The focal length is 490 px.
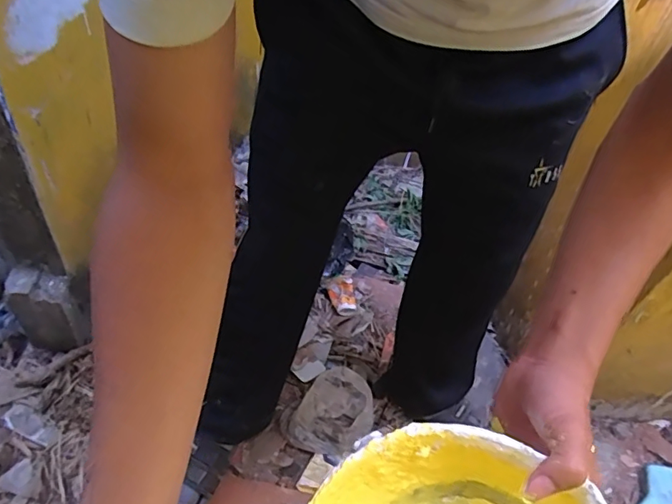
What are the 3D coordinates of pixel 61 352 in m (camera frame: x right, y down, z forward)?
(-0.524, 0.193, 0.935)

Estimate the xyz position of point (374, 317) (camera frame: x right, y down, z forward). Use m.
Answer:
(0.090, 0.154, 1.145)

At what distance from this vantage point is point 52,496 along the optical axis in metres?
0.787

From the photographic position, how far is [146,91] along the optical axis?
0.253m

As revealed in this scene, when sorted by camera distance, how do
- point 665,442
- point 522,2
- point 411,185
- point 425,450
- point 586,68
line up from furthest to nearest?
point 411,185 > point 665,442 > point 586,68 > point 522,2 > point 425,450

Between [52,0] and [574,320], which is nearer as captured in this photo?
[574,320]

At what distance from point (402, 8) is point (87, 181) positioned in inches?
25.84

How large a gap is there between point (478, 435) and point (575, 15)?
15.40 inches

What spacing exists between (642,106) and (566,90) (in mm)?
140

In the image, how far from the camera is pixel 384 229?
52.13 inches

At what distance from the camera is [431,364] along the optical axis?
807 mm

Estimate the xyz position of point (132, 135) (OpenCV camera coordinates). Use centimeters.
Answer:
(-10.6, -6.1, 25.5)

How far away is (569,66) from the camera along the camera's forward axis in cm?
49.2

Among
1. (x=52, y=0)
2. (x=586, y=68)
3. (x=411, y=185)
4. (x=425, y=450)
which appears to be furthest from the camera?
(x=411, y=185)

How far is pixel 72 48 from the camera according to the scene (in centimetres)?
76.7

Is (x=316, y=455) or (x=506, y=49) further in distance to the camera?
(x=316, y=455)

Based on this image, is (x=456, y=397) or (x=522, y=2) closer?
(x=522, y=2)

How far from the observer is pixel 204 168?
29.8cm

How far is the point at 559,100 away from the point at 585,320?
0.261 meters

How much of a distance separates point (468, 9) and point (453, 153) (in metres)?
0.167

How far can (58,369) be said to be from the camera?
900 mm

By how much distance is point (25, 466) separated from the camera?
31.44 inches

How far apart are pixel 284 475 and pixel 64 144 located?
0.671m
